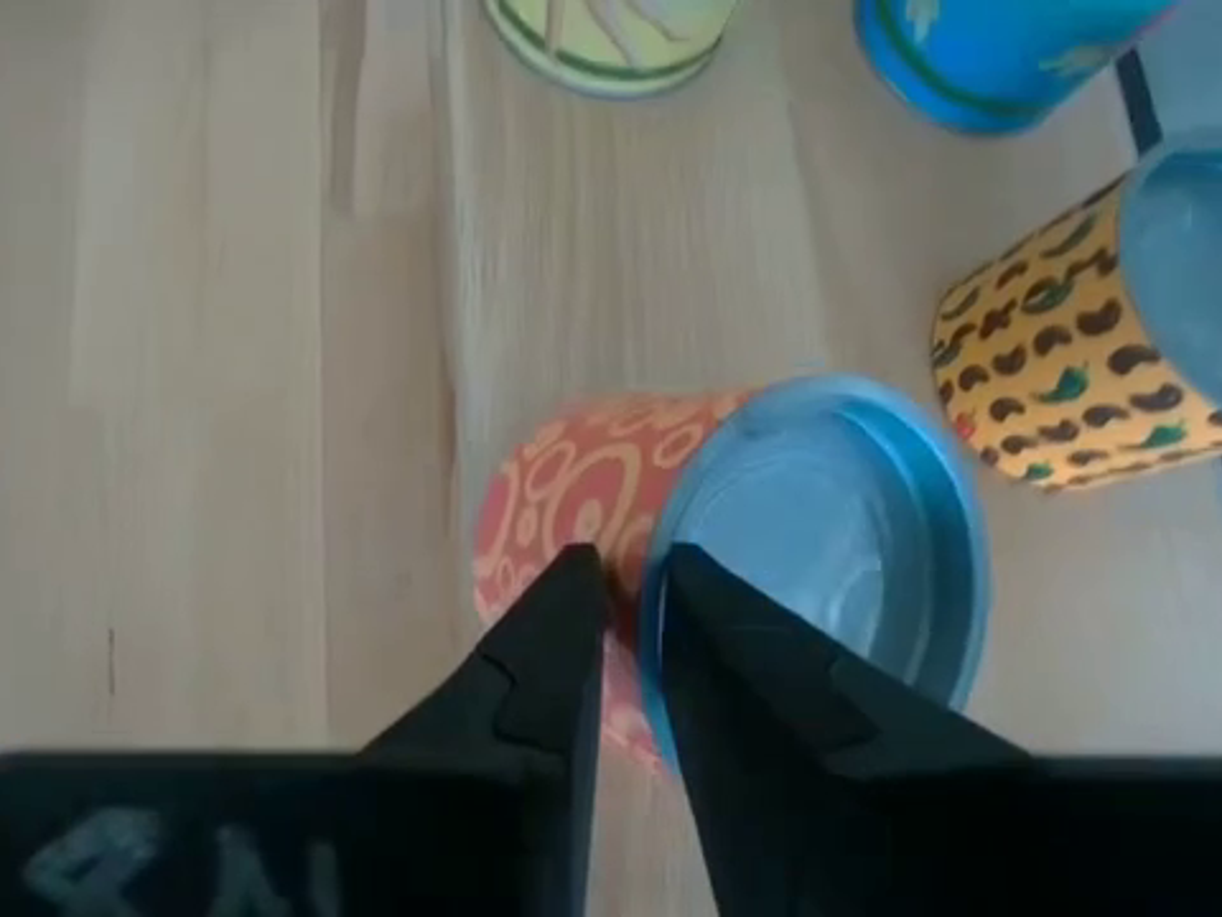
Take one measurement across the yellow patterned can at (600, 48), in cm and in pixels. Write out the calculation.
True size: about 5.2 cm
Edges: (510, 48), (716, 48)
Size in pixels = 716 - 510 = 206 px
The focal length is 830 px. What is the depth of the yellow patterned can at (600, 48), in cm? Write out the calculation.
Depth = focal length * true size / size in pixels = 830 * 5.2 / 206 = 21.0 cm
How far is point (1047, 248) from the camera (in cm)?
17.7
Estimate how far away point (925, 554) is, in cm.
12.7
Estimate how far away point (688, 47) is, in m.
0.200
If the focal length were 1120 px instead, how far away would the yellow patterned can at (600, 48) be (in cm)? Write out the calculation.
Depth = focal length * true size / size in pixels = 1120 * 5.2 / 206 = 28.3 cm
